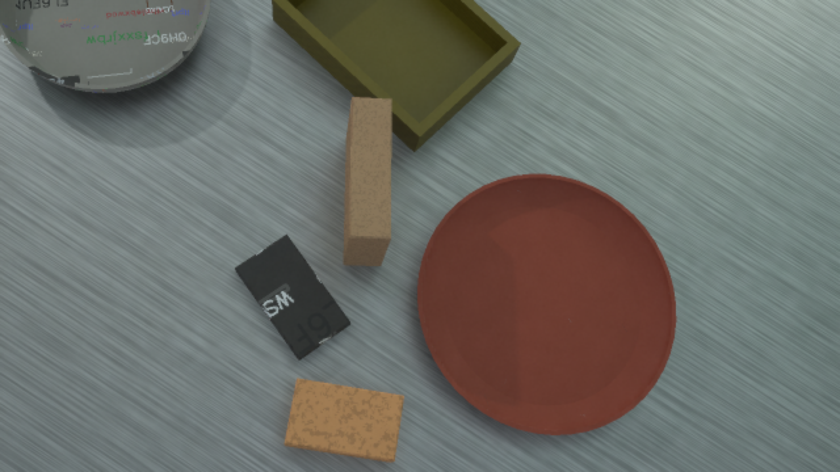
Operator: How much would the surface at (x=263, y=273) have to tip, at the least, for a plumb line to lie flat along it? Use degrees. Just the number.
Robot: 90
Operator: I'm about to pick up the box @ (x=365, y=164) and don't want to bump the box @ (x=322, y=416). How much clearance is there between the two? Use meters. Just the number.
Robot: 0.062
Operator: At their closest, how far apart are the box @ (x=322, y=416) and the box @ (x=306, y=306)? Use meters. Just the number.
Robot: 0.010
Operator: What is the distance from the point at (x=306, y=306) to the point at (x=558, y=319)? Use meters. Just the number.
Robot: 0.128
